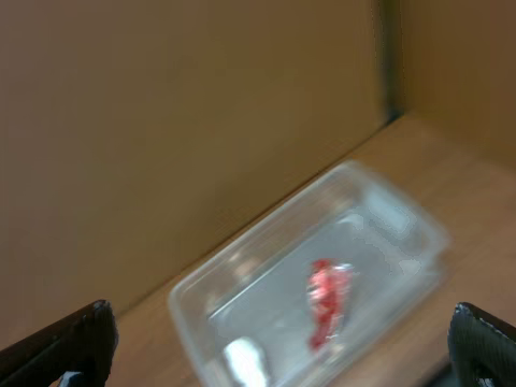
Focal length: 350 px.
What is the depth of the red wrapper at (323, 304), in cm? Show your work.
Real size ≈ 12.1 cm
Edge pixels: (314, 350), (333, 261)
Size in pixels = √((333 − 314)² + (350 − 261)²) = 91 px
Distance from the camera = focal length × real size / size in pixels = 350 × 12.1 / 91 = 46.5 cm
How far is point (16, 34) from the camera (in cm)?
30.0
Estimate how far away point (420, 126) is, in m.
0.652
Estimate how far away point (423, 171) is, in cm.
59.0
